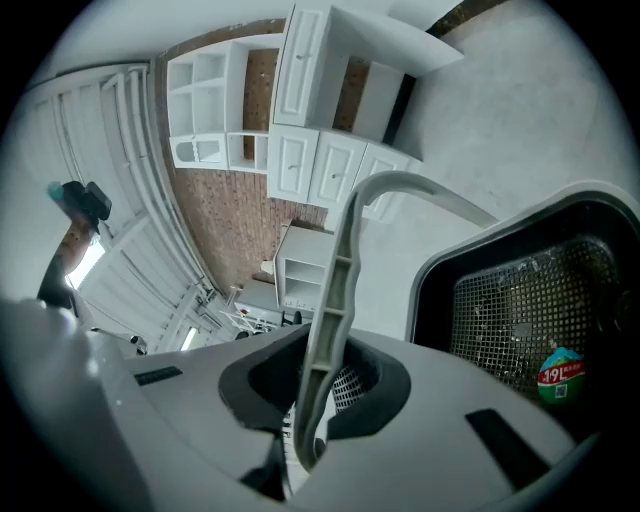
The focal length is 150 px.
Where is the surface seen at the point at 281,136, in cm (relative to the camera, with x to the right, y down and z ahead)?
(-16.8, -52.5, 57.7)

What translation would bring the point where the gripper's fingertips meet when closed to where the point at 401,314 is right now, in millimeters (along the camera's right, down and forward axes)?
(358, 212, 460)

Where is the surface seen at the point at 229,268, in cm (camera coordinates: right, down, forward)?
(-166.1, 30.7, 256.8)

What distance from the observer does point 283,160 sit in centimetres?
65.8

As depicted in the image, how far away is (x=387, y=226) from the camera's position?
35.44 inches

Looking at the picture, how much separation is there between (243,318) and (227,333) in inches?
98.35

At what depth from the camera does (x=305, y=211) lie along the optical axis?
161.4 centimetres

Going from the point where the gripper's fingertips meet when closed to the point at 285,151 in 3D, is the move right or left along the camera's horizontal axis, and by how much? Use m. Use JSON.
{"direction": "left", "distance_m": 0.149}

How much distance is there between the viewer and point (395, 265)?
712 millimetres

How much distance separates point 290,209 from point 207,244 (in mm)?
1663

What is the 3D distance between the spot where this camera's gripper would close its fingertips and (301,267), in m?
1.473

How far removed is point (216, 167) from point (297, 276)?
1.254 metres

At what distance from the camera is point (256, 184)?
4.714ft

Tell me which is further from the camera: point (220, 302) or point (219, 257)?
point (220, 302)

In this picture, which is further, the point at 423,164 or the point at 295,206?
the point at 295,206

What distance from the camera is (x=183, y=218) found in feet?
5.939

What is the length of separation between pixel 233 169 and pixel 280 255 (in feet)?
2.720

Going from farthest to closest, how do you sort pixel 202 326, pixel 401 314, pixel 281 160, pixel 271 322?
1. pixel 202 326
2. pixel 271 322
3. pixel 281 160
4. pixel 401 314

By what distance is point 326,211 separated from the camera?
5.211ft

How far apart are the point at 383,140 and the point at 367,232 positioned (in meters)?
0.775

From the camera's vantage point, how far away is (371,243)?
1.108 metres

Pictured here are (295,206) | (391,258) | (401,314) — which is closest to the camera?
(401,314)

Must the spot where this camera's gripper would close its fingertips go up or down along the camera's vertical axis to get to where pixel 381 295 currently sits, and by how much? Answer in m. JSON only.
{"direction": "down", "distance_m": 0.187}

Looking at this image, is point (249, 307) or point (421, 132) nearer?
point (421, 132)

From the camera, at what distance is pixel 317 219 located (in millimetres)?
1669

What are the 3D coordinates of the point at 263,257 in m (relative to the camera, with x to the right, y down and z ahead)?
(-0.842, 0.083, 2.225)

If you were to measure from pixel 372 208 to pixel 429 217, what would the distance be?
0.334m
